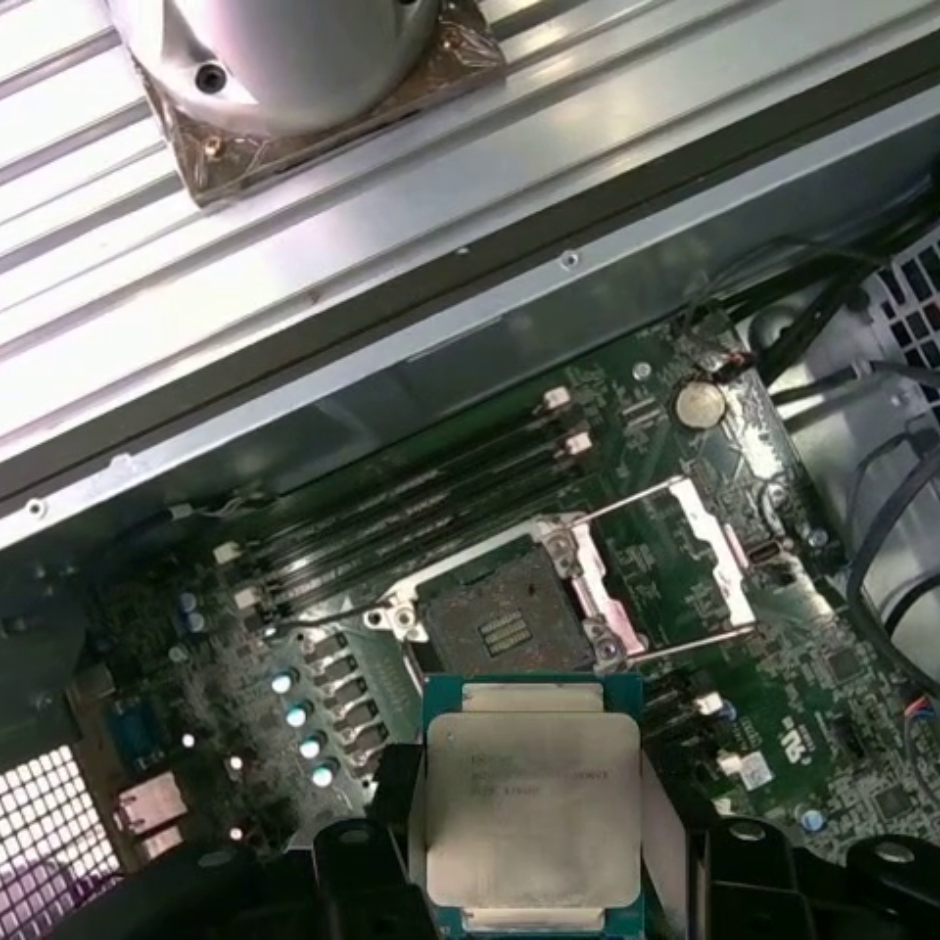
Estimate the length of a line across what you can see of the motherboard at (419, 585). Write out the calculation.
Real size ≈ 30.0 cm
Endpoints: (116, 581), (833, 591)
Apparent size = √((833 − 116)² + (591 − 581)²) = 717 px
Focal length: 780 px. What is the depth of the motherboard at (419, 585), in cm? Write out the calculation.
Depth = focal length × real size / apparent size = 780 × 30.0 / 717 = 32.6 cm
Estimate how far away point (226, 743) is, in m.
0.32
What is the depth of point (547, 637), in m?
0.32
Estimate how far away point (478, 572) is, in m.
0.32
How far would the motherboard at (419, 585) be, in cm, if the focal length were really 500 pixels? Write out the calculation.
Depth = focal length × real size / apparent size = 500 × 30.0 / 717 = 20.9 cm
